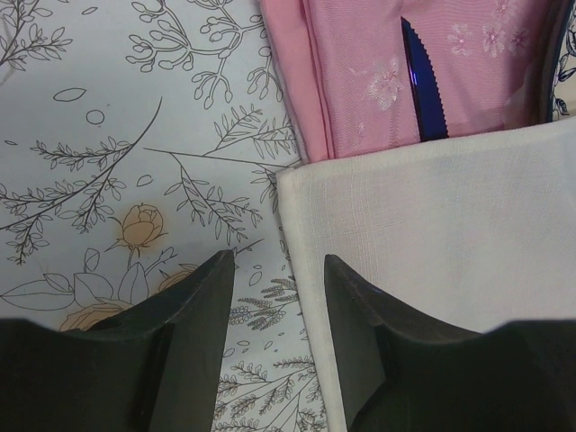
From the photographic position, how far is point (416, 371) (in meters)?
0.05

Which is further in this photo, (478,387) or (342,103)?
(342,103)

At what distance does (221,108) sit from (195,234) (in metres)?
0.06

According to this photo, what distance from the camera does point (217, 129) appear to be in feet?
0.51

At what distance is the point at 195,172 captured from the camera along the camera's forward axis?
156mm

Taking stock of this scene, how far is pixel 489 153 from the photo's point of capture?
0.19 m

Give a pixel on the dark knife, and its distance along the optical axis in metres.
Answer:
(423, 85), 0.182 metres

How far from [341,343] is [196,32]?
13.0cm

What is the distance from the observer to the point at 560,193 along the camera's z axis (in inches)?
8.81

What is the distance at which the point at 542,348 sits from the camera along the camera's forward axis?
0.03 meters

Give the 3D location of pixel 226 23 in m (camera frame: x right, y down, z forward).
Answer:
(-0.023, -0.081, 0.146)

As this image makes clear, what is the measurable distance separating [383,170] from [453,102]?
0.06m

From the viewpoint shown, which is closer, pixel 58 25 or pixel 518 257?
pixel 58 25

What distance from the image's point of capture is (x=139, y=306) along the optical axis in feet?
0.29

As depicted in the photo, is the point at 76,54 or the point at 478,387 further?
the point at 76,54

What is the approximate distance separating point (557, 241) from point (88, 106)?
29.5 cm

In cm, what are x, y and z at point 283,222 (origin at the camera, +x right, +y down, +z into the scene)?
(0.1, 0.2, 17.5)

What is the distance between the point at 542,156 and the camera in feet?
0.67
